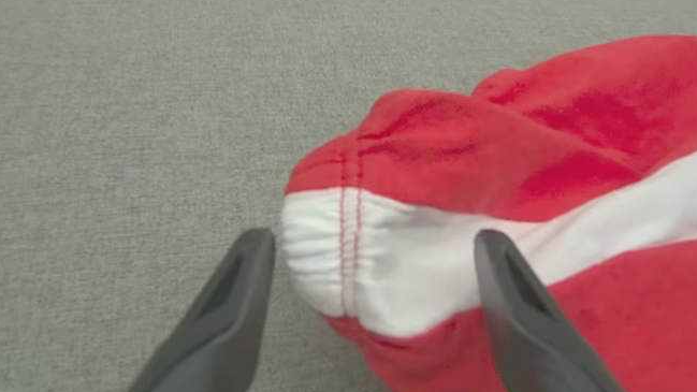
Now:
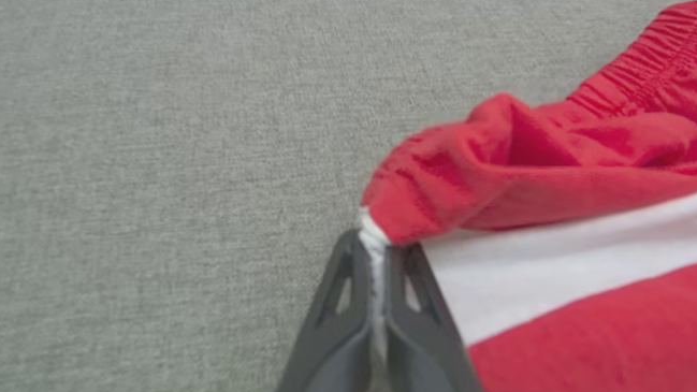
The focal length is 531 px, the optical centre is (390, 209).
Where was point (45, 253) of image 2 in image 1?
[37, 339]
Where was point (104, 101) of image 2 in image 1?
[85, 186]
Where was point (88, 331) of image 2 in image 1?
out of view
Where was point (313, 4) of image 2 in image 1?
[275, 82]
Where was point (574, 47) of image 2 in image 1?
hidden
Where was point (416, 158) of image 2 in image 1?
moved
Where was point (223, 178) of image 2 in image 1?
[193, 264]
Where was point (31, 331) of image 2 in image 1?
out of view
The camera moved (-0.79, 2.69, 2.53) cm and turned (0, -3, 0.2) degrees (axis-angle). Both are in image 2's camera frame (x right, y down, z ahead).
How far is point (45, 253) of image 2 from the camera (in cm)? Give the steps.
In image 1: (37, 339)
Lens distortion: small
With the camera's turn undone = (37, 339) rotated by (0, 3, -0.2) degrees = (76, 336)
Shift in y = 336 - 253 = 83 px
Pixels from centre = 336 - 209 = 127 px
Depth = (focal length * move down - pixels from centre * move ahead) / shift = (531 * 2.69 - 127 * 2.53) / 83 = (1428.39 - 321.31) / 83 = 1107.08 / 83 = 13.3 cm
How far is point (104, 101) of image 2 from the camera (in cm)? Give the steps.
In image 1: (85, 186)
Lens distortion: small
With the camera's turn undone = (85, 186) rotated by (0, 3, -0.2) degrees = (121, 188)
Shift in y = 188 - 101 = 87 px
Pixels from centre = 188 - 209 = -21 px
Depth = (focal length * move down - pixels from centre * move ahead) / shift = (531 * 2.69 - (-21) * 2.53) / 87 = (1428.39 - (-53.13)) / 87 = 1481.52 / 87 = 17.0 cm
